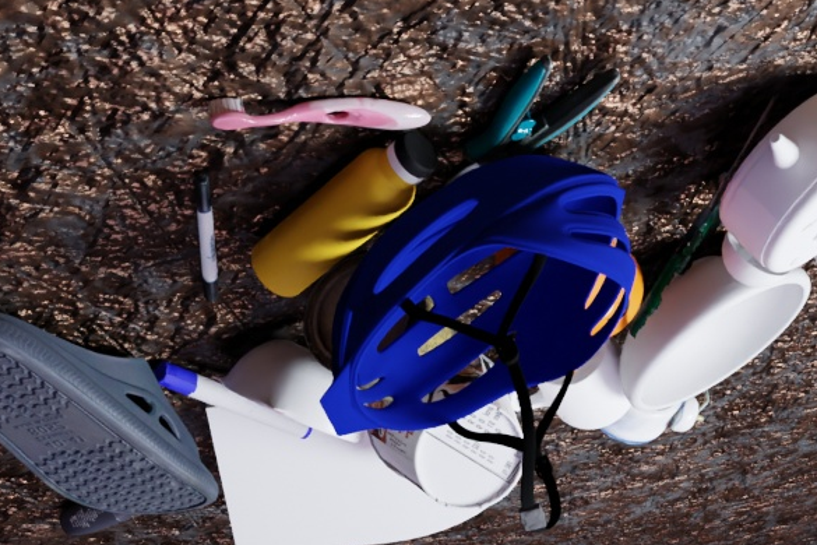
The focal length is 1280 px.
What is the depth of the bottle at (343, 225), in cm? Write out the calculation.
Opposite edges: (261, 283), (429, 142)
True size across the view ≈ 13.8 cm
Size in pixels = √((429 - 261)² + (283 - 142)²) = 219 px
Depth = focal length × true size / size in pixels = 1280 × 13.8 / 219 = 80.7 cm
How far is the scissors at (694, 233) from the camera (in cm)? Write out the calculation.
Opposite edges: (775, 101), (628, 333)
True size across the view ≈ 19.9 cm
Size in pixels = √((775 - 628)² + (333 - 101)²) = 275 px
Depth = focal length × true size / size in pixels = 1280 × 19.9 / 275 = 92.6 cm
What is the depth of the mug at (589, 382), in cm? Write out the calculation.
Opposite edges: (534, 410), (618, 355)
True size across the view ≈ 8.7 cm
Size in pixels = √((618 - 534)² + (410 - 355)²) = 100 px
Depth = focal length × true size / size in pixels = 1280 × 8.7 / 100 = 111.4 cm
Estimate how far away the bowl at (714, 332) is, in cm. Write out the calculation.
Opposite edges: (632, 406), (800, 268)
True size across the view ≈ 18.0 cm
Size in pixels = √((800 - 632)² + (406 - 268)²) = 217 px
Depth = focal length × true size / size in pixels = 1280 × 18.0 / 217 = 106.2 cm
